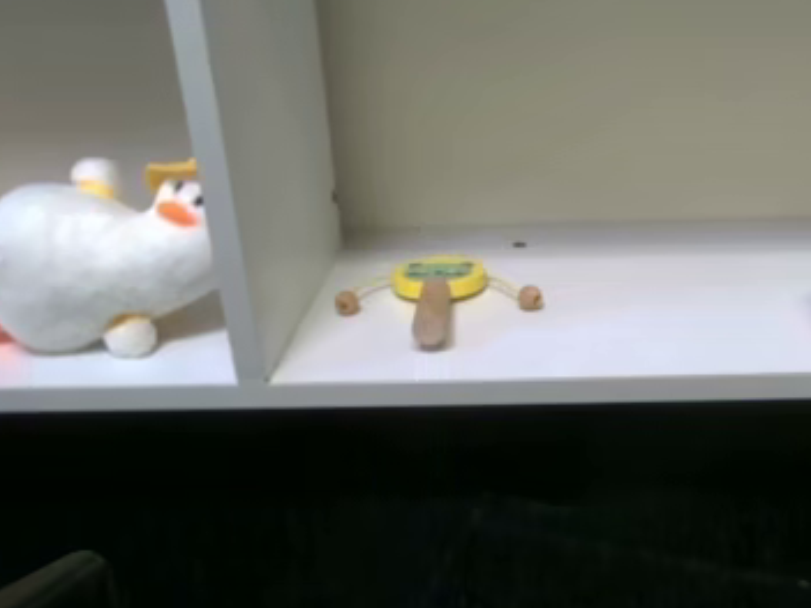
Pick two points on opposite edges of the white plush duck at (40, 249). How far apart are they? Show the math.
Physical span ≈ 7.3 cm
Endpoints: (40, 186), (42, 350)
Span in pixels = √((42 - 40)² + (350 - 186)²) = 164 px
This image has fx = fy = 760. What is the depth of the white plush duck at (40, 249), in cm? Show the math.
Distance = focal length · physical span / span in pixels = 760 · 7.3 / 164 = 33.8 cm
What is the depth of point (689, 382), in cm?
30.0
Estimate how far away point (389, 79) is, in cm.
45.3
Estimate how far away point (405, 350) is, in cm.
34.1
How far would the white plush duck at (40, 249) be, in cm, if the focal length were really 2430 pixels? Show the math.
Distance = focal length · physical span / span in pixels = 2430 · 7.3 / 164 = 108.2 cm
